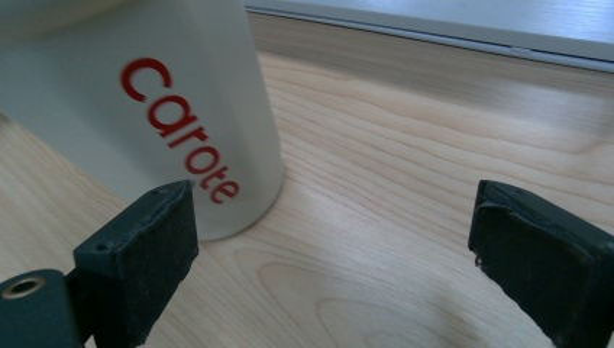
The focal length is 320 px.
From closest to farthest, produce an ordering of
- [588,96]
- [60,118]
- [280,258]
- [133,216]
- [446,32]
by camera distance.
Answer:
[133,216] → [60,118] → [280,258] → [588,96] → [446,32]

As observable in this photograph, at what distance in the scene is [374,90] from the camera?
19.6cm

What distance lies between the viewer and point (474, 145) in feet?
0.516

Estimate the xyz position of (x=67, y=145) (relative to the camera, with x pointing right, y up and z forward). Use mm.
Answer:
(-79, 9, 103)

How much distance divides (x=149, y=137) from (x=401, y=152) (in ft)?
0.384

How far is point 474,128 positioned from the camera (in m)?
0.164

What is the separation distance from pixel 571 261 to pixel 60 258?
0.689 feet

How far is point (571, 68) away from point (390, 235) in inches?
5.80

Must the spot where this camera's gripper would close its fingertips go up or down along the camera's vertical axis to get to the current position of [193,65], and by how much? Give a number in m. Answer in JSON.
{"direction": "up", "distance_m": 0.040}

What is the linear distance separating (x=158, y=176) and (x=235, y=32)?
2.25 inches

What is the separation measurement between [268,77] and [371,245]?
0.146 m

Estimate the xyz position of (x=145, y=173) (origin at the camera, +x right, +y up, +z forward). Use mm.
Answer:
(-59, 0, 115)

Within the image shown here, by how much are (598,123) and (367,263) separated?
0.436 ft

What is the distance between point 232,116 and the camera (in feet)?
0.382

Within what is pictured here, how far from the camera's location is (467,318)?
11.2 centimetres

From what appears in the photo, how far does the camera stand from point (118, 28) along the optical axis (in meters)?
0.081

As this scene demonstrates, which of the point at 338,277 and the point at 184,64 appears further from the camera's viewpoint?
the point at 338,277

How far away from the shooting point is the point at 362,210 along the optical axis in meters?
0.147

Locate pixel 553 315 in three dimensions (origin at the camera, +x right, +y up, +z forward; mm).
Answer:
(52, -30, 66)

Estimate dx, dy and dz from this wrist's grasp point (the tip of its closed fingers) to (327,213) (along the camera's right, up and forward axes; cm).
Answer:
(0.1, -1.2, 3.7)

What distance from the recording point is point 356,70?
0.694 ft

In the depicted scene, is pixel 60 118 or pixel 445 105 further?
pixel 445 105

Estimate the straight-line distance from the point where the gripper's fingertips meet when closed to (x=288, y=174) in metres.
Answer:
0.059

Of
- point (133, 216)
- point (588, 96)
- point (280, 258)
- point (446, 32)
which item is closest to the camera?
point (133, 216)

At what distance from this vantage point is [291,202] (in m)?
0.157

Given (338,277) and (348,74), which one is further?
(348,74)

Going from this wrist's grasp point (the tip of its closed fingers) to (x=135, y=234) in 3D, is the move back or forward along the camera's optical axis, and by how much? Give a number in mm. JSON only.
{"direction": "back", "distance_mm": 49}
